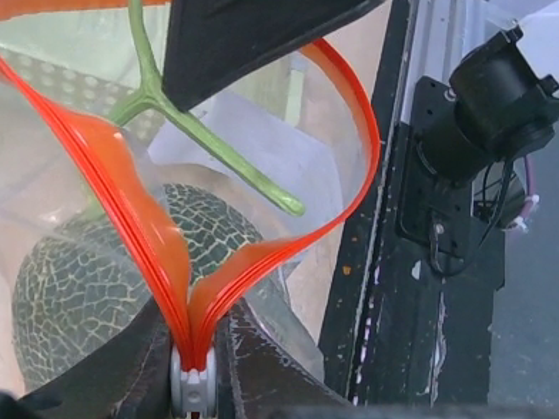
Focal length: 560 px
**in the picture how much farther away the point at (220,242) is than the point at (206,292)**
8.4 centimetres

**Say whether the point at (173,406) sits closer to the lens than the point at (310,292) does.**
yes

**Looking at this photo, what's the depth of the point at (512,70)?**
42.8 centimetres

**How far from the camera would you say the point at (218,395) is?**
10.2 centimetres

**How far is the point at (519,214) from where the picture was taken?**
56.3 centimetres

